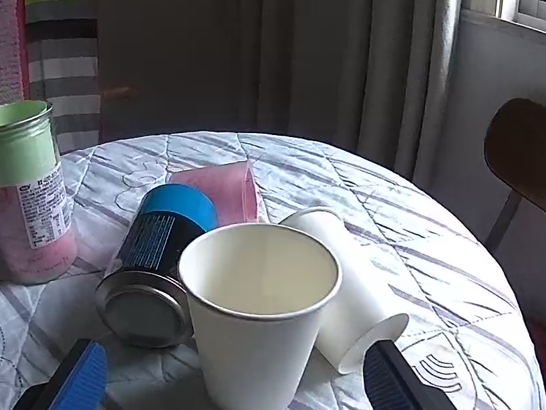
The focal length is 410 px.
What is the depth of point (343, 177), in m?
0.440
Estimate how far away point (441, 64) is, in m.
0.687
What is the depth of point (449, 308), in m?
0.269
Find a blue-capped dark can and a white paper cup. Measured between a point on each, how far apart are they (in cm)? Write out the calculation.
Blue-capped dark can: at (142, 301), depth ≈ 22.2 cm
White paper cup: at (260, 283), depth ≈ 21.3 cm
Difference in the image plane ≈ 6.6 cm
Depth difference = 22.2 - 21.3 = 0.9 cm
Total distance = √(difference in the image plane² + depth difference²) = √(6.6² + 0.9²) = 6.7 cm
